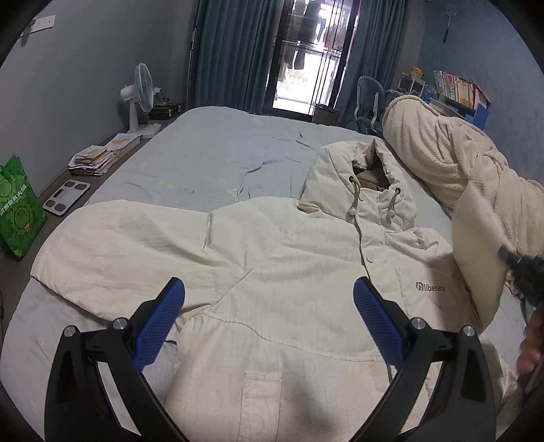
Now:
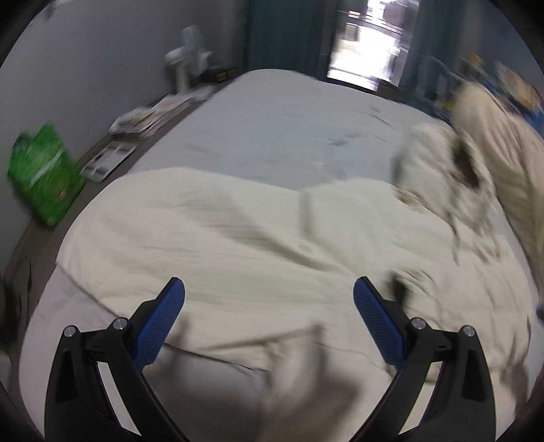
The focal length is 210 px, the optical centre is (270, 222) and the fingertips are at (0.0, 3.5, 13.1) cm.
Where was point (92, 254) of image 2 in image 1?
[59, 264]
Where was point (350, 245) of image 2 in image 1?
[239, 247]
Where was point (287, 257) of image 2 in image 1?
[189, 258]
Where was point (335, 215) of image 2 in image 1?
[231, 227]
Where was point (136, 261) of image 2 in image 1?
[90, 267]
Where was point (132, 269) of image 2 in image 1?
[87, 272]
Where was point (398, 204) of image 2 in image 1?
[296, 213]
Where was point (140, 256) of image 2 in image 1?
[92, 263]
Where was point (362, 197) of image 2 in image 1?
[258, 211]
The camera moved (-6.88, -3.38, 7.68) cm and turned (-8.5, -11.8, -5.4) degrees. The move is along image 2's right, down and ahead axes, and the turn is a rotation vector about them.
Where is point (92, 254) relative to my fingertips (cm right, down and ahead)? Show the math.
Match in image 1: (59, 264)
Lens distortion: too large to triangulate
Depth by eye: about 17.1 cm
Right of the camera: about -20.2 cm
Down from the camera: about 3.6 cm
From the fingertips = (right, down, depth) - fingertips = (-20.2, 3.6, 17.1) - (0.0, 3.5, 13.1) = (-20.2, 0.1, 4.0) cm
Would closing now pinch that exact spot? no
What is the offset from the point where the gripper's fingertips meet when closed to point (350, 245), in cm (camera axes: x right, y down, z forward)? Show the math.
Match in image 1: (239, 247)
Lens distortion: too large to triangulate
Depth by eye: about 21.6 cm
Right of the camera: about 8.7 cm
Down from the camera: about 2.5 cm
From the fingertips = (right, down, depth) - fingertips = (8.7, 2.5, 21.6) - (0.0, 3.5, 13.1) = (8.7, -1.0, 8.5) cm
Would closing now pinch that exact spot? no
